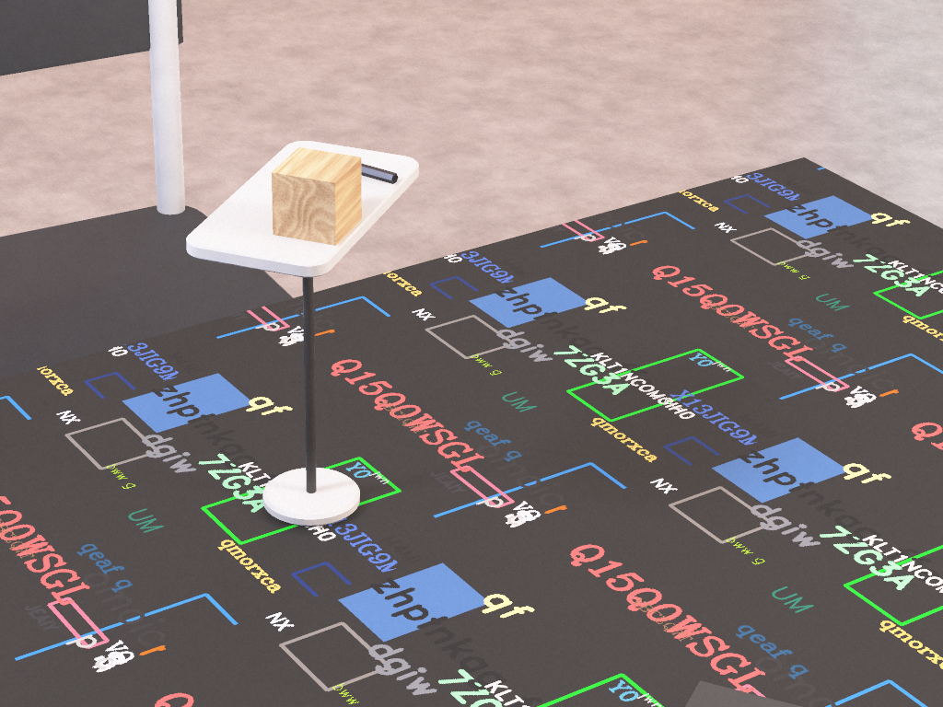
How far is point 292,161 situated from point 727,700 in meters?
0.364

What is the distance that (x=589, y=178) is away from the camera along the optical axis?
358.6cm

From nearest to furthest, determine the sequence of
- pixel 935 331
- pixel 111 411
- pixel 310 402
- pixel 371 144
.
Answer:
pixel 310 402, pixel 111 411, pixel 935 331, pixel 371 144

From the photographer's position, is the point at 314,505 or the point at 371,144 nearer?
the point at 314,505

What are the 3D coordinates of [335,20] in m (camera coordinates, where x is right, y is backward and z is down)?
(-0.239, -4.169, -0.587)

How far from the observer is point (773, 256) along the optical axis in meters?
1.709

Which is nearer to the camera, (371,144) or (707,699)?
(707,699)

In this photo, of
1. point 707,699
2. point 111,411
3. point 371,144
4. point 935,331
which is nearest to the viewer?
point 707,699

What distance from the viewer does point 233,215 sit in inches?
50.69

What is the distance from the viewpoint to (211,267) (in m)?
2.252

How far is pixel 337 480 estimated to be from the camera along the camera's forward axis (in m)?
1.409

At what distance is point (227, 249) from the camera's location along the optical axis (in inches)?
49.20

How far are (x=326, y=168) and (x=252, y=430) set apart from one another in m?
0.270

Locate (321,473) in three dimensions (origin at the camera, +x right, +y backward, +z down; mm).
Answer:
(-90, -1416, 72)

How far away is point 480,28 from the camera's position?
4.145m

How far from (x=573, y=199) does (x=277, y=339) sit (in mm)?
1966

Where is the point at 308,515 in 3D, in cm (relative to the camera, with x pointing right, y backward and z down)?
(-9.5, -137.4, 9.4)

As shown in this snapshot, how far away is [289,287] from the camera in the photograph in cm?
324.2

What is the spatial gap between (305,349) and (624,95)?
2.591m

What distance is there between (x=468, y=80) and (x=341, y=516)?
8.556ft

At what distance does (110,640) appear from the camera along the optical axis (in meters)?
1.274

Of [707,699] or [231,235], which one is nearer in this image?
[707,699]

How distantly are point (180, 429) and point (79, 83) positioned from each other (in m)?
2.506
